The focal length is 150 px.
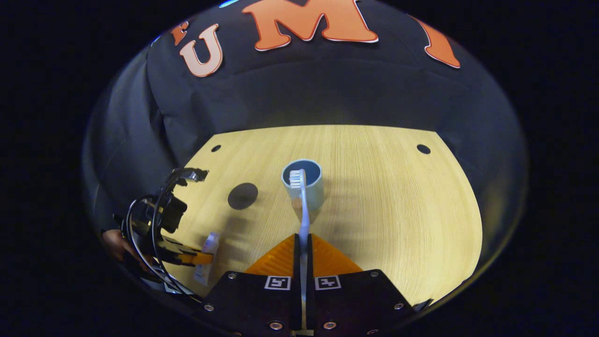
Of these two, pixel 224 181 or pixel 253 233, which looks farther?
pixel 224 181

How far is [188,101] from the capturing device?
0.553m

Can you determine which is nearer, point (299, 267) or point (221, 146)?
point (299, 267)

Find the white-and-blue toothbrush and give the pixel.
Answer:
[302,206]

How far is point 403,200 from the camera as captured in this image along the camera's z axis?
0.923ft

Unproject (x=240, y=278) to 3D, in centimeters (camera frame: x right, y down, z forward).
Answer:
(-3.5, 7.0, 6.1)

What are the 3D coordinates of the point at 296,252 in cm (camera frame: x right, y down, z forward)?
(-0.3, 7.4, 10.7)

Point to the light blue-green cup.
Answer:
(310, 189)

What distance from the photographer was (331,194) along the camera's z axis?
341mm

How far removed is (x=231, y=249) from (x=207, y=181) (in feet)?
1.048

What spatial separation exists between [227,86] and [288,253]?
68.0cm

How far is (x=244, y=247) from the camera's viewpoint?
0.272m

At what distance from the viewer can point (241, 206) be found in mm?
359

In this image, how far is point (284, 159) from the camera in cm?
47.6

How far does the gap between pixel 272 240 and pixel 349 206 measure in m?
0.183

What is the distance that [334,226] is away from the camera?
0.279 meters

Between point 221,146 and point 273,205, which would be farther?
point 221,146

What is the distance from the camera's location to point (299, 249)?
4.56 inches

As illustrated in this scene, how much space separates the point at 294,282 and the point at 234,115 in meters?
0.745
